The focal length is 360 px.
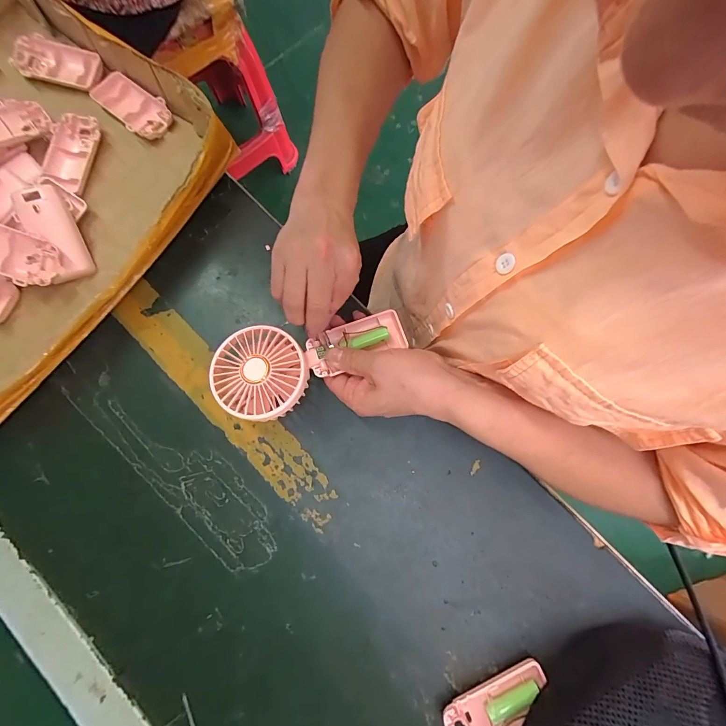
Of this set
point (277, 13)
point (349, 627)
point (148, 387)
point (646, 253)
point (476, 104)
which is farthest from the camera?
point (277, 13)

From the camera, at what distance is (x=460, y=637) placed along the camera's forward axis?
0.328m

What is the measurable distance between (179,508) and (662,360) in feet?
1.274

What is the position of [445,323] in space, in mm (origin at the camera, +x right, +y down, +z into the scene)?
(70, -33, 308)

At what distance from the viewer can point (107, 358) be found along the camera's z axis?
0.367 m

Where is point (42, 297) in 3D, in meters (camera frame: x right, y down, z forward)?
(-0.328, -0.067, 0.368)

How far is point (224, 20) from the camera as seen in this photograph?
71.9cm

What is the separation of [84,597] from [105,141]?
467mm

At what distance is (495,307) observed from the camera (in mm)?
238

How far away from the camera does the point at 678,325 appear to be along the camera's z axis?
17.1 centimetres

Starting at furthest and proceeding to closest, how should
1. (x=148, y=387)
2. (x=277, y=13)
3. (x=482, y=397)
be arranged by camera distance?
(x=277, y=13) > (x=148, y=387) > (x=482, y=397)

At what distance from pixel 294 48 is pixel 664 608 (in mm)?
1609

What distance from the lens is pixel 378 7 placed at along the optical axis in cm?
28.6

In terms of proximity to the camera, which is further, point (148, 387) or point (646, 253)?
point (148, 387)

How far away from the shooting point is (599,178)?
0.182 metres

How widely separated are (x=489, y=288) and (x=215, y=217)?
1.053 feet

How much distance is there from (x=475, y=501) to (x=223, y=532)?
24.3 centimetres

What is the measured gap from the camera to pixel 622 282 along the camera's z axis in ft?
0.583

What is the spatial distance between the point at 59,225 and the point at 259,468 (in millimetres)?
314

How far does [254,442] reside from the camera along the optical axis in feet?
1.175

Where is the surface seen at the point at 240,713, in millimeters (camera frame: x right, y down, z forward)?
(-106, 305, 313)

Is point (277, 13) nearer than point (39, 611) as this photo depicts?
No
